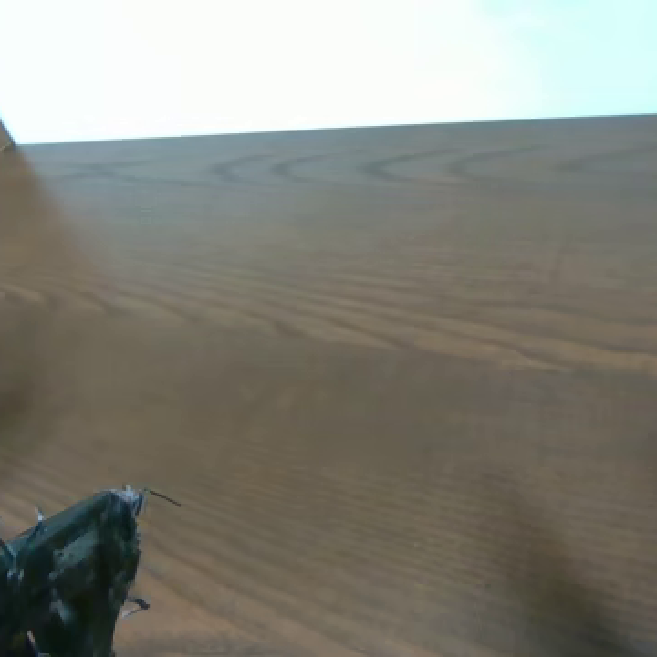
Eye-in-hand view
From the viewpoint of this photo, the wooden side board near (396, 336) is 38.3 centimetres away.
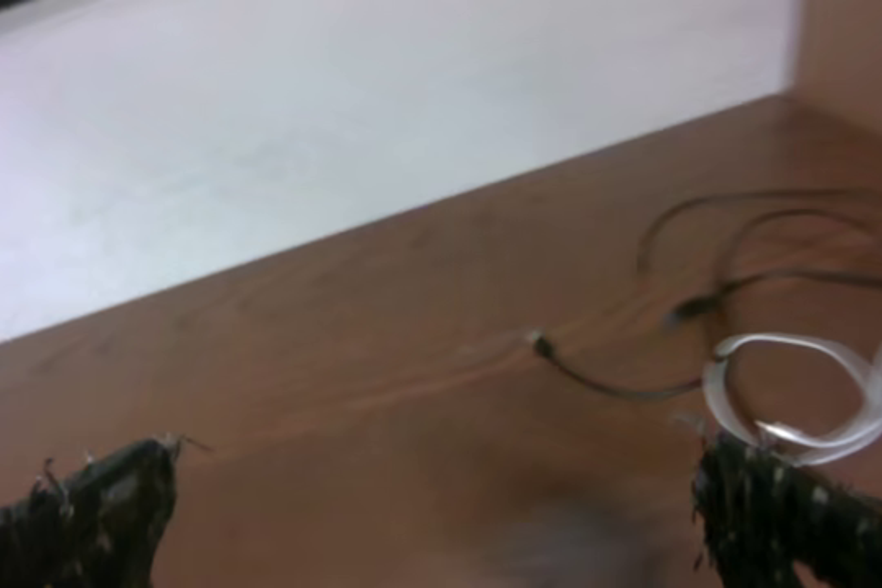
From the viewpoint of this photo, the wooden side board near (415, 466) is 43.9 centimetres away.
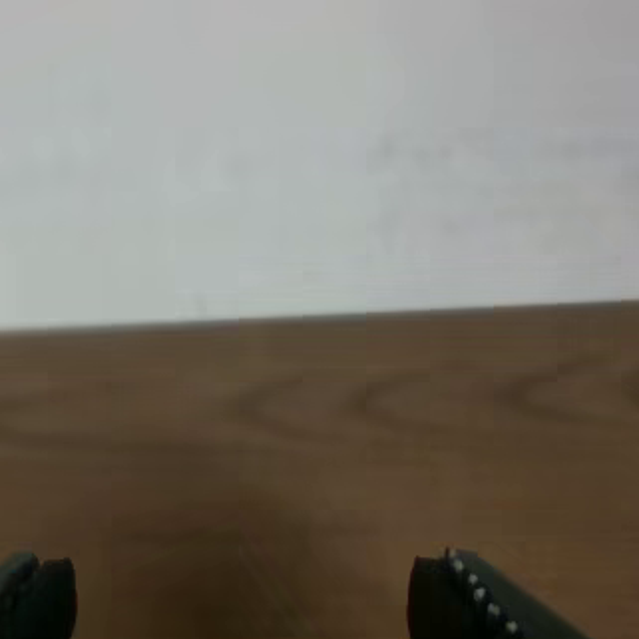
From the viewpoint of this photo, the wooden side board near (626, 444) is 44.5 centimetres away.
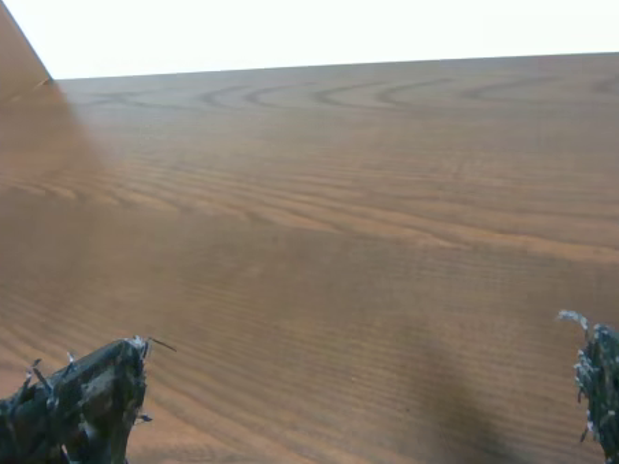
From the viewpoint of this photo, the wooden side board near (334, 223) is 38.3 centimetres away.
